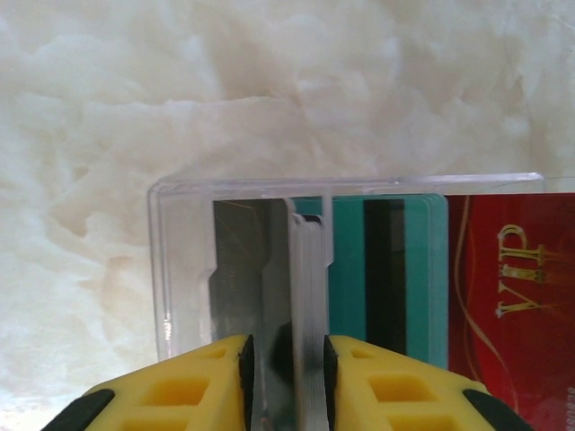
Sideways, where's the upright grey card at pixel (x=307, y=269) compared to the fingertips? Tell me briefly. Something like 0.004 meters right.
Ignoring left-right and up-down, how far ahead of the fingers along the approach axis is the upright grey card? Tell me briefly. About 0.006 meters, forward only.
